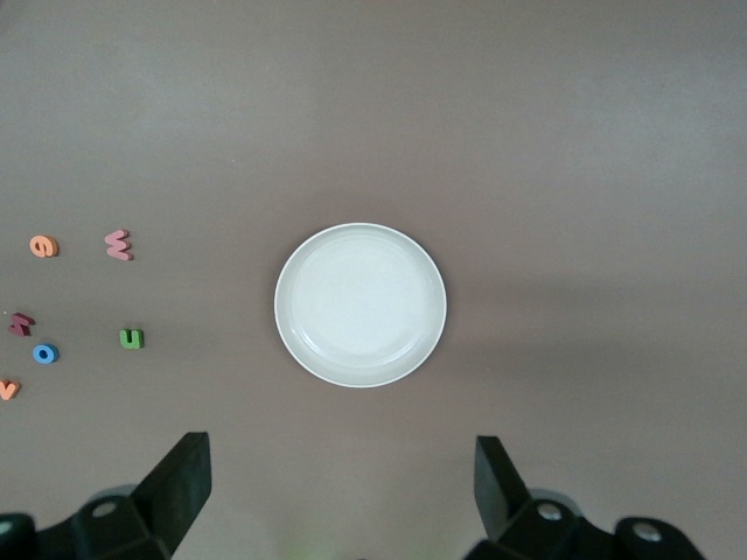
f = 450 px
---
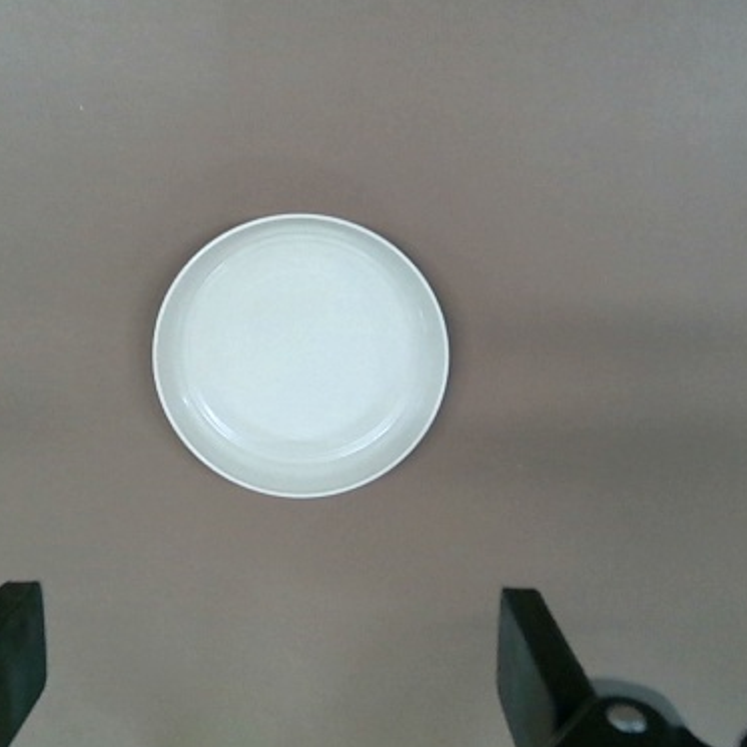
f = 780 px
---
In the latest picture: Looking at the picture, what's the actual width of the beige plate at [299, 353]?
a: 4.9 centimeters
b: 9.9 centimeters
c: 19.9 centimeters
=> c: 19.9 centimeters
